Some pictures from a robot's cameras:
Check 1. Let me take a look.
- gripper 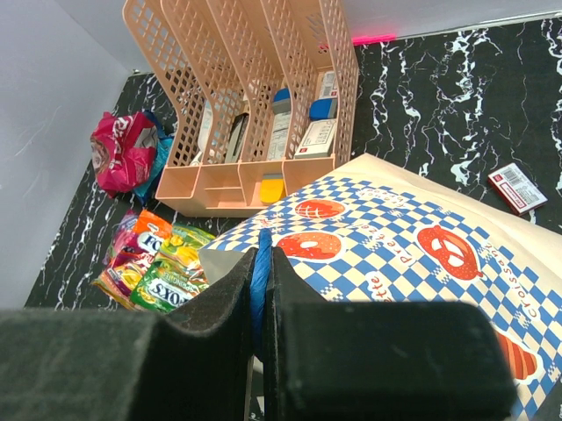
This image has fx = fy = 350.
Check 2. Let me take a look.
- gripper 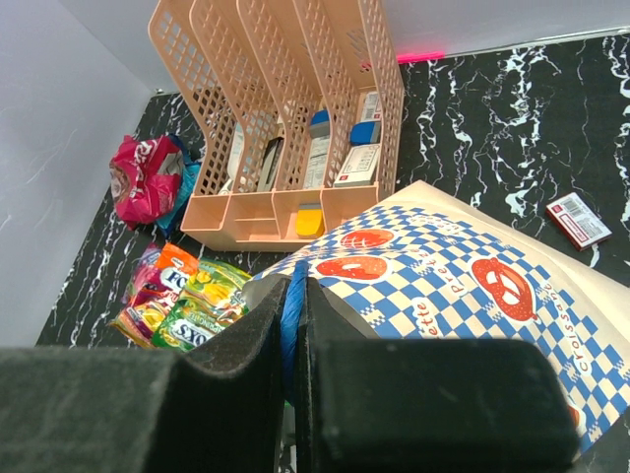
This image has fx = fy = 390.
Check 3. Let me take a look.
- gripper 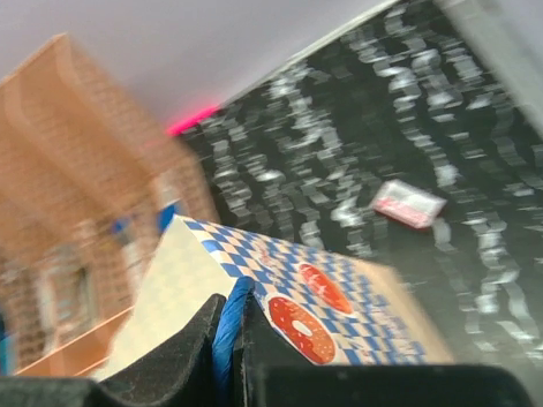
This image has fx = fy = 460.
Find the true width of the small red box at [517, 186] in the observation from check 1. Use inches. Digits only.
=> 1.6
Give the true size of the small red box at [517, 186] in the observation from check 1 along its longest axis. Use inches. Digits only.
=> 2.7
